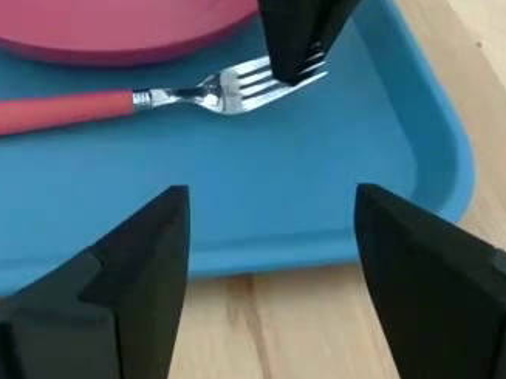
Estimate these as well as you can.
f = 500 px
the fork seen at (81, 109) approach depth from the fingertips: 13.9cm
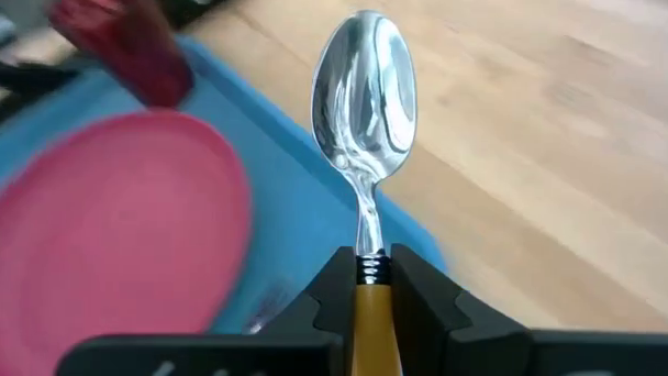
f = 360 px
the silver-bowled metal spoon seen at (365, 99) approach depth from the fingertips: 2.3cm
